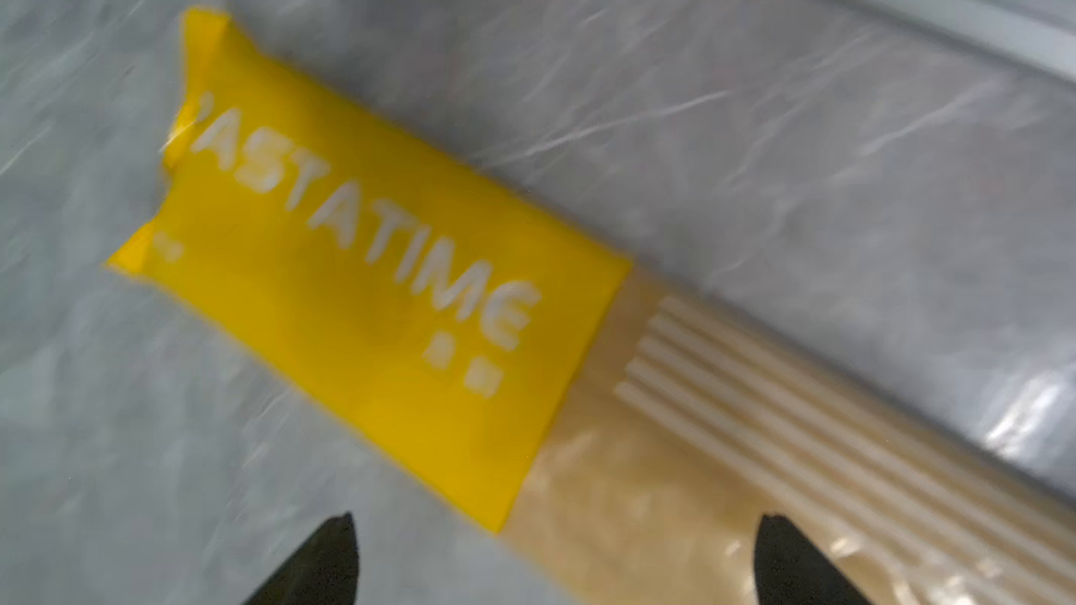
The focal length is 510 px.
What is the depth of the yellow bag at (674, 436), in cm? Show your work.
Physical span ≈ 7.8 cm
Edges: (580, 599), (740, 323)
Span in the image = sqrt((740 - 580)^2 + (599 - 323)^2) = 319 px
Distance from the camera = focal length * physical span / span in the image = 510 * 7.8 / 319 = 12.5 cm
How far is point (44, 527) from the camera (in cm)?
23.6
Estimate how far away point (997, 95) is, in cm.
11.8
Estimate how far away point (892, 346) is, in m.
0.127
